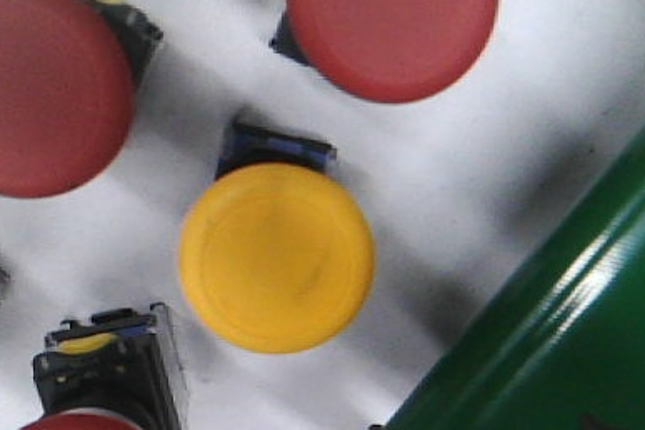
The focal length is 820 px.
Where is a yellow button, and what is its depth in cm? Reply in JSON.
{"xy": [277, 257], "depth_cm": 15.7}
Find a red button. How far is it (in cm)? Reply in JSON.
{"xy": [14, 77], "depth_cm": 14.1}
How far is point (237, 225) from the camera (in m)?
0.154
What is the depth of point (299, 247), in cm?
15.7
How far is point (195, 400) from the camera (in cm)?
24.3
